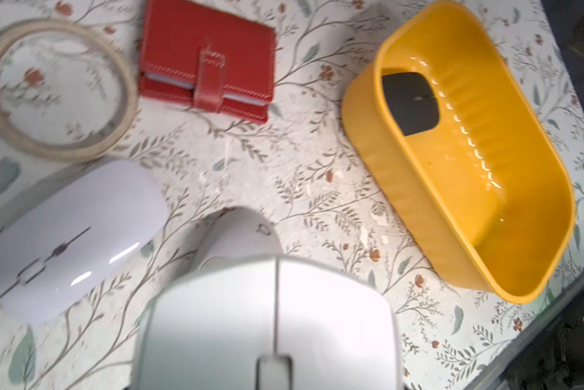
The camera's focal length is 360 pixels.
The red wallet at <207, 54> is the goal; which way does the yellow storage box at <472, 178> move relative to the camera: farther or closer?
closer
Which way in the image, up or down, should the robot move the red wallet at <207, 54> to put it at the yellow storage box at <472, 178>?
down
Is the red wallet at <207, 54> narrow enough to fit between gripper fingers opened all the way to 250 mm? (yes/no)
yes
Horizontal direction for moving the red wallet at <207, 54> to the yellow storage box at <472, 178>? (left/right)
right
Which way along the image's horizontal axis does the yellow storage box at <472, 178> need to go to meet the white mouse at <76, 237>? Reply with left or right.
left
